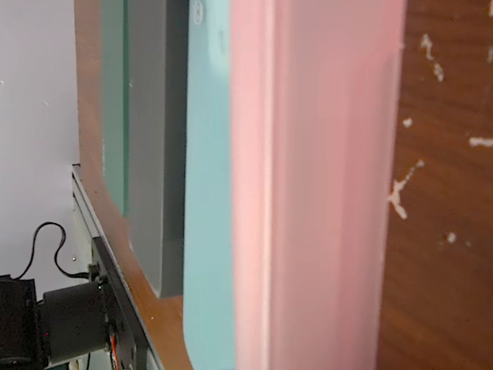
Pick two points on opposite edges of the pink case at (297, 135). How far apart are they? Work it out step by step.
Physical size ≈ 1.9 cm
Opposite edges: (232, 134), (393, 137)
Size in pixels = √((393 − 232)² + (137 − 134)²) = 161 px
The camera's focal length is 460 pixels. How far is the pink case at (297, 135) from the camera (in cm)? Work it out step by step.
Distance from the camera = focal length × physical size ÷ size in pixels = 460 × 1.9 ÷ 161 = 5.4 cm
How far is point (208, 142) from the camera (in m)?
0.200
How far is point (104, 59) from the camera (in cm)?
32.8
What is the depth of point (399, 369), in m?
0.132
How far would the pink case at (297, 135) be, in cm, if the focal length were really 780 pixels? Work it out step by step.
Distance from the camera = focal length × physical size ÷ size in pixels = 780 × 1.9 ÷ 161 = 9.2 cm
